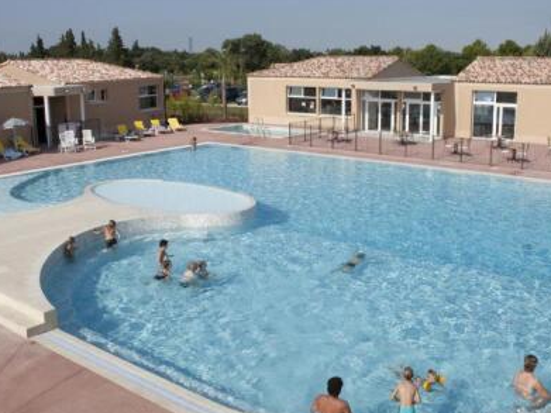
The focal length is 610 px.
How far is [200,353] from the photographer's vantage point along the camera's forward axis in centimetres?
1046

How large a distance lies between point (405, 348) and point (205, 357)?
343cm

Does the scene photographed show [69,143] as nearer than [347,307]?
No

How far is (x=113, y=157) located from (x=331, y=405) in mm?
21137

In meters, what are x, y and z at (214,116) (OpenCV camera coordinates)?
(-4.13, -6.18, 41.44)

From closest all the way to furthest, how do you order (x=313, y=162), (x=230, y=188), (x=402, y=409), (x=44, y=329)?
(x=402, y=409)
(x=44, y=329)
(x=230, y=188)
(x=313, y=162)

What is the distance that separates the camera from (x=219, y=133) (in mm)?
34371

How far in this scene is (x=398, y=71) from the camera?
118ft

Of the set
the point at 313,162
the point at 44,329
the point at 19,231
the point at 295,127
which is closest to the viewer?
the point at 44,329

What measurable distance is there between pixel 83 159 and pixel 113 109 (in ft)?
26.2

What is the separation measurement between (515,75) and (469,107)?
2634 millimetres

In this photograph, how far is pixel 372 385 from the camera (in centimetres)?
946

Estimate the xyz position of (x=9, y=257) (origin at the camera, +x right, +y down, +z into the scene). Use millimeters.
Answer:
(-5473, 1036, 12740)

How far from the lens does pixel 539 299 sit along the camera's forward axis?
12263mm

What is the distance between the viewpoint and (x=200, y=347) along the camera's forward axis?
10639 millimetres

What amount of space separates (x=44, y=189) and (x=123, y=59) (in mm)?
47497

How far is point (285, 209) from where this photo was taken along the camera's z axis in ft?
61.8

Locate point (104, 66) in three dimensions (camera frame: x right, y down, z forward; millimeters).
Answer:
(-9735, -7990, 34807)

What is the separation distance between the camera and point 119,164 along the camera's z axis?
85.2 feet

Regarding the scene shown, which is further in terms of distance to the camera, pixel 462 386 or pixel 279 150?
pixel 279 150

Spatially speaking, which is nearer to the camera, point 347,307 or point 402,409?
point 402,409

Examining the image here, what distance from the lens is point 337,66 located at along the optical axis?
115ft

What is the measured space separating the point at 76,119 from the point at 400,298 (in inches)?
927
